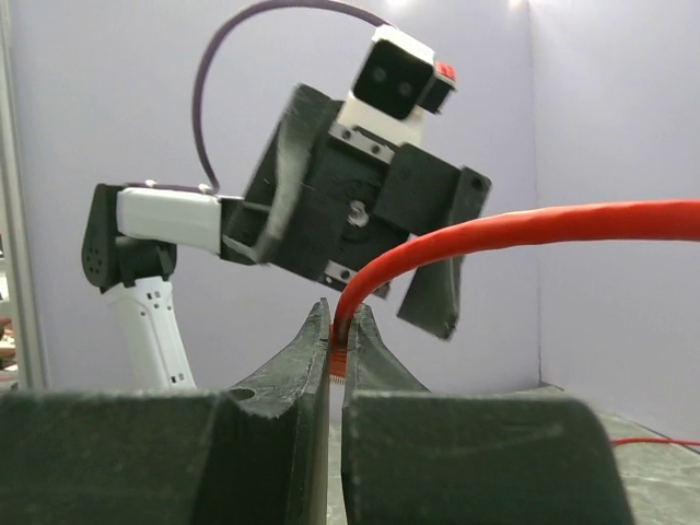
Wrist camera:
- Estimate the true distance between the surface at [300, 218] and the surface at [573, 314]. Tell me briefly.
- 863 mm
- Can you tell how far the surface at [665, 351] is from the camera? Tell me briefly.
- Depth: 745 mm.
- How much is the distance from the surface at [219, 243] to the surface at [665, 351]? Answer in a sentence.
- The distance is about 773 mm.
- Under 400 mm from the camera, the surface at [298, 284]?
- no
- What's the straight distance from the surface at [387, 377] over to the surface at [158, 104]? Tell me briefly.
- Roughly 835 mm in a straight line.
